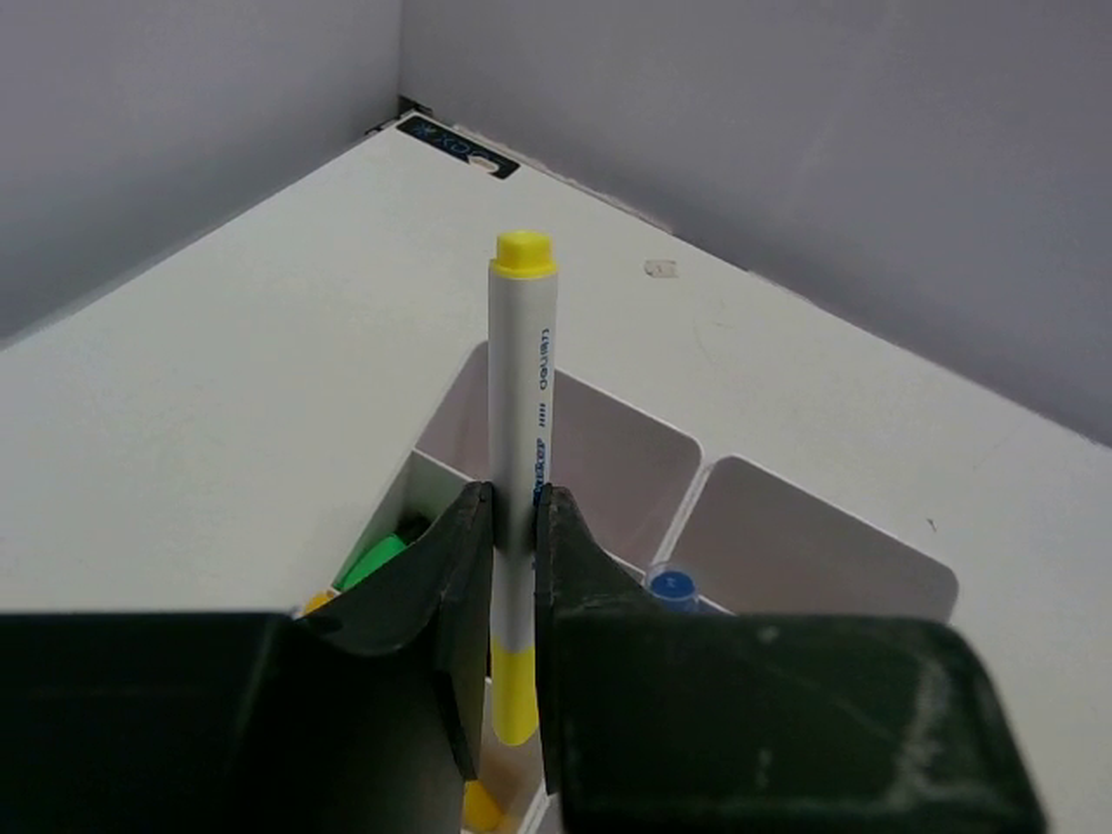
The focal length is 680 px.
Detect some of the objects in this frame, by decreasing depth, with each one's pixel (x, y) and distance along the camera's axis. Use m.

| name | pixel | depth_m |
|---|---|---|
| black label strip | [419, 127] | 0.597 |
| blue capped marker | [671, 586] | 0.213 |

